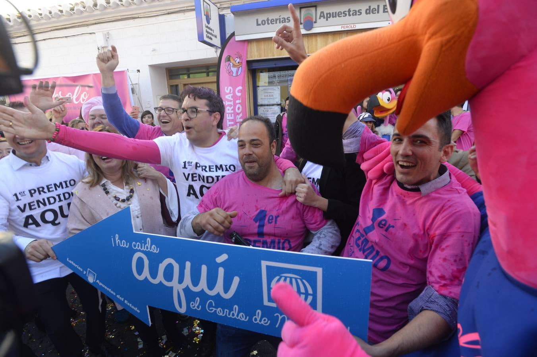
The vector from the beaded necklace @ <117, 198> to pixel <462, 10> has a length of 142.2 cm.
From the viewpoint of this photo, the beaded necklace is 149.3 cm away.
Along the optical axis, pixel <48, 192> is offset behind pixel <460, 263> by 58.8 cm.
